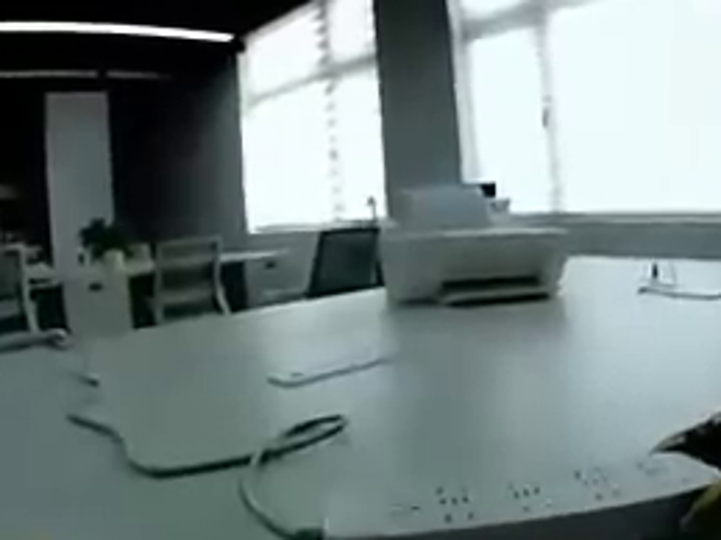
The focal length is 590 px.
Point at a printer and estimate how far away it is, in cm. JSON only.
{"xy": [452, 251], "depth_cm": 129.1}
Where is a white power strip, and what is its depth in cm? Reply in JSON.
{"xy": [435, 530], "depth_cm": 27.7}
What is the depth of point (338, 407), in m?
0.607
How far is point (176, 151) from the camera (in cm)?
587.8
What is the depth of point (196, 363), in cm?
85.5
